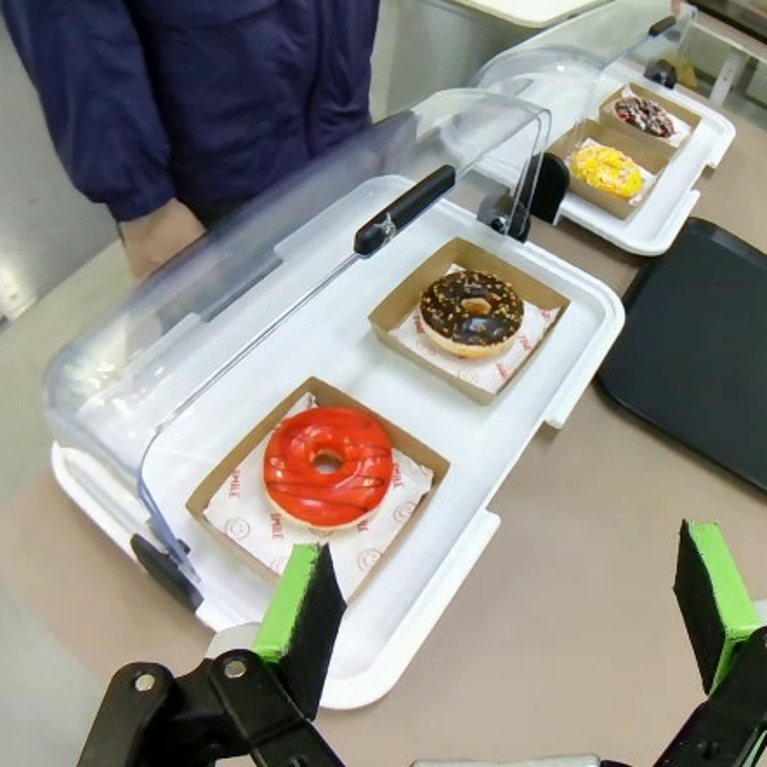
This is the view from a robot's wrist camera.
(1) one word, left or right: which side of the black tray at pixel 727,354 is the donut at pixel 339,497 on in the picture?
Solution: left
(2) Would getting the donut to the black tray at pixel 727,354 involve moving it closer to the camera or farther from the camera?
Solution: farther
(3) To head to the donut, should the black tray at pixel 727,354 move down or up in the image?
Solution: down
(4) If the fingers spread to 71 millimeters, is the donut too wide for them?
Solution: yes
